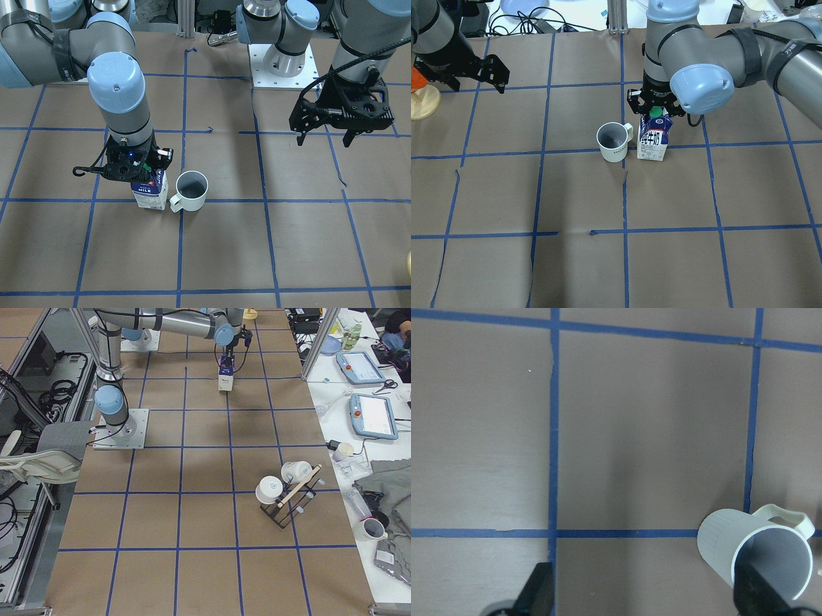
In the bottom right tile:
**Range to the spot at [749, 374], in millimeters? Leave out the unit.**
425

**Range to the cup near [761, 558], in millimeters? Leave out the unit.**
384

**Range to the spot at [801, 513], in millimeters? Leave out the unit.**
397

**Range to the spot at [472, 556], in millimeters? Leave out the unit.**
416

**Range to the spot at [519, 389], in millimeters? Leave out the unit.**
407

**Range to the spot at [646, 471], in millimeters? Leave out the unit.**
430

